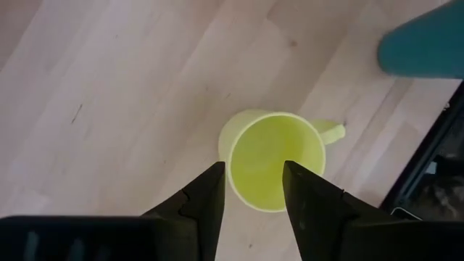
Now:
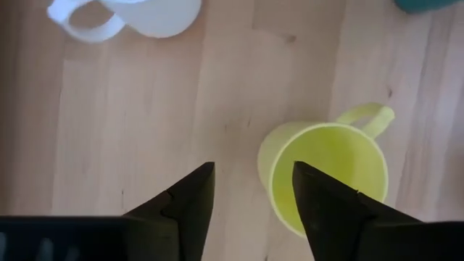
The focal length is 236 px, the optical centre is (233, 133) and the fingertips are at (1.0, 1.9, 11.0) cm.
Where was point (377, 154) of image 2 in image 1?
[321, 155]
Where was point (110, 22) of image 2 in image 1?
out of view
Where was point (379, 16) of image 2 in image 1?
[362, 62]
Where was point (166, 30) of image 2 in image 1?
out of view
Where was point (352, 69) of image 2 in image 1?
[327, 91]
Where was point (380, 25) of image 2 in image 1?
[360, 70]
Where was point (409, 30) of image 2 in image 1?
[376, 84]
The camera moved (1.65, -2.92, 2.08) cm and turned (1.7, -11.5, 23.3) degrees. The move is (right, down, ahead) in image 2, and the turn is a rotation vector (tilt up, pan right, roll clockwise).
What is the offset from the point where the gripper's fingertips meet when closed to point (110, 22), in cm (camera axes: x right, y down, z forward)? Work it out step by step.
In image 1: out of view, so can't triangulate
Estimated depth ≈ 22.4 cm
Right of the camera ≈ -11.9 cm
Down from the camera ≈ -10.7 cm
Offset = (right, down, depth) - fingertips = (-11.9, -10.7, 22.4) - (1.0, 1.9, 11.0) = (-12.9, -12.6, 11.4) cm
Between the fingers? no
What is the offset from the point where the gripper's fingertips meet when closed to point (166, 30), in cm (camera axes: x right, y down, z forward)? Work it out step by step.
In image 1: out of view, so can't triangulate
Estimated depth ≈ 19.1 cm
Right of the camera ≈ -5.5 cm
Down from the camera ≈ -8.5 cm
Offset = (right, down, depth) - fingertips = (-5.5, -8.5, 19.1) - (1.0, 1.9, 11.0) = (-6.5, -10.4, 8.1) cm
Between the fingers? no
